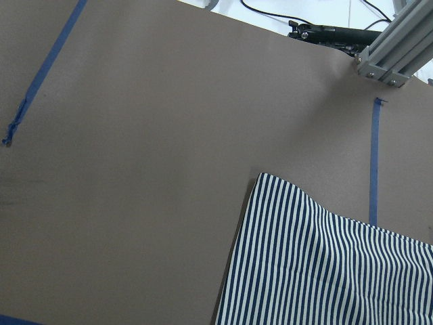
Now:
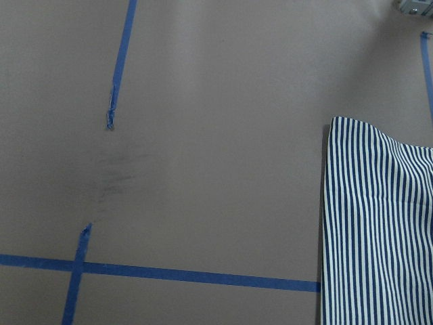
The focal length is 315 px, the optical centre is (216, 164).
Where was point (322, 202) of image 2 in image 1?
[227, 266]
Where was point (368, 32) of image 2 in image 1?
[320, 88]
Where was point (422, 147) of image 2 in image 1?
[352, 221]
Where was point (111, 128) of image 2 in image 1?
[8, 145]
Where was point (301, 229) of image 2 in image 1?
[195, 294]
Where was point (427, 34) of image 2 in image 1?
[382, 100]
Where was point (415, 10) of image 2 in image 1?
[372, 74]
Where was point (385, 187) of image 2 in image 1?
[300, 259]
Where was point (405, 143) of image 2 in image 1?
[335, 213]
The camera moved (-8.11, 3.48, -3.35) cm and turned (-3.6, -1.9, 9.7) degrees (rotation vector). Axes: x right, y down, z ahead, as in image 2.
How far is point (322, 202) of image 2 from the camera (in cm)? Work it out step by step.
Same point in image 1: (227, 266)
Lens distortion: small
With the camera's turn undone = (227, 266) rotated by (3.6, 1.9, -9.7) degrees = (252, 241)
Shift in x = 252 - 322 = -70 px
Pixels from centre = 252 - 216 = 36 px
Depth = (focal length * move right - pixels from centre * move ahead) / shift = (315 * (-8.11) - 36 * (-3.35)) / (-70) = (-2554.65 - (-120.6)) / (-70) = -2434.05 / (-70) = 34.8 cm
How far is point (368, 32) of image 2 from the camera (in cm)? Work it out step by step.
Same point in image 1: (320, 88)
Lens distortion: small
With the camera's turn undone = (320, 88) rotated by (3.6, 1.9, -9.7) degrees = (317, 48)
Shift in x = 317 - 368 = -51 px
Pixels from centre = 317 - 216 = 101 px
Depth = (focal length * move right - pixels from centre * move ahead) / shift = (315 * (-8.11) - 101 * (-3.35)) / (-51) = (-2554.65 - (-338.35)) / (-51) = -2216.3 / (-51) = 43.5 cm
